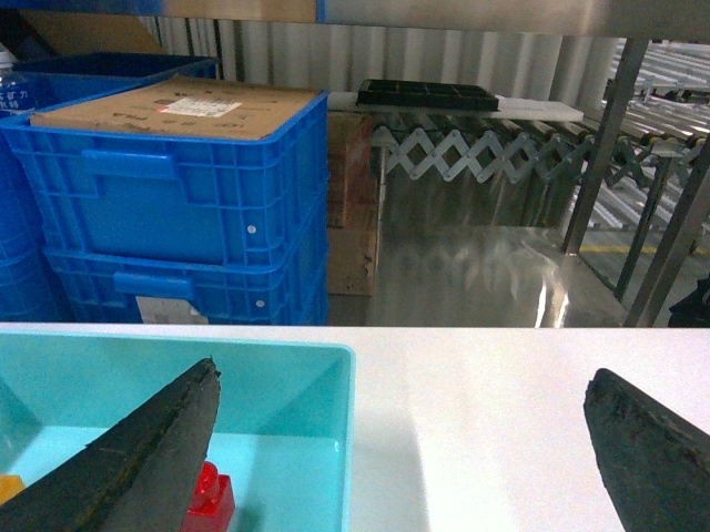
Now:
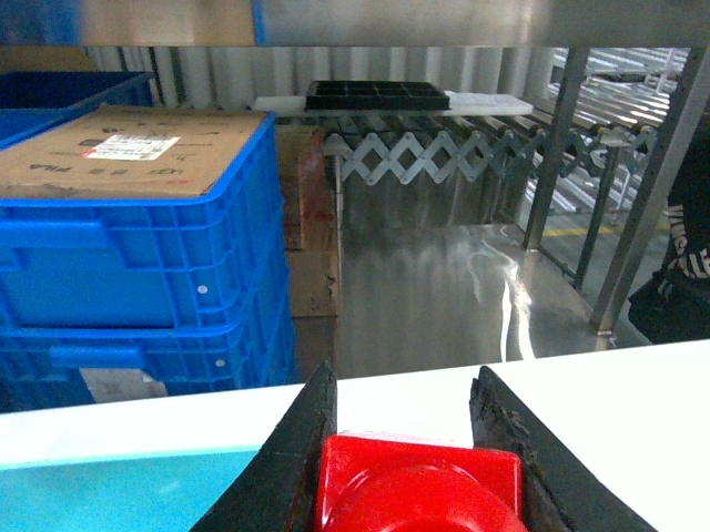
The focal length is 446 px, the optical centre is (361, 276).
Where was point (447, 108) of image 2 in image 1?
[496, 109]
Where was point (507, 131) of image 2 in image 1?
[554, 135]
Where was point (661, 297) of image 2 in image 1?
[704, 307]
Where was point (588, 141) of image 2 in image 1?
[638, 151]
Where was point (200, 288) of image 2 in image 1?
[249, 228]
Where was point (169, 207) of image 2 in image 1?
[231, 146]
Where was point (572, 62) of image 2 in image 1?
[626, 62]
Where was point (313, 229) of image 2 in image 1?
[355, 210]
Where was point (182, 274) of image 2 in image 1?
[235, 211]
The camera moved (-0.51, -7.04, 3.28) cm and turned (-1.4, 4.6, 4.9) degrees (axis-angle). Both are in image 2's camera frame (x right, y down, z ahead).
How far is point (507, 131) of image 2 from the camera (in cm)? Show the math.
Match in image 1: (554, 135)
Lens distortion: small
Without the rotation = (554, 135) rotated by (1.4, -4.6, -4.9) degrees = (502, 113)
Parallax in y = 113 - 131 = -18 px
Pixels from centre = 113 - 276 = -163 px
Depth = (focal length * move down - pixels from centre * move ahead) / parallax = (446 * (-7.04) - (-163) * 3.28) / (-18) = (-3139.84 - (-534.64)) / (-18) = -2605.2 / (-18) = 144.7 cm
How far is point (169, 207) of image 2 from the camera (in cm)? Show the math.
Match in image 1: (231, 146)
Lens distortion: small
Without the rotation = (231, 146) rotated by (1.4, -4.6, -4.9) degrees = (178, 144)
Parallax in y = 144 - 207 = -63 px
Pixels from centre = 144 - 276 = -132 px
Depth = (focal length * move down - pixels from centre * move ahead) / parallax = (446 * (-7.04) - (-132) * 3.28) / (-63) = (-3139.84 - (-432.96)) / (-63) = -2706.88 / (-63) = 43.0 cm
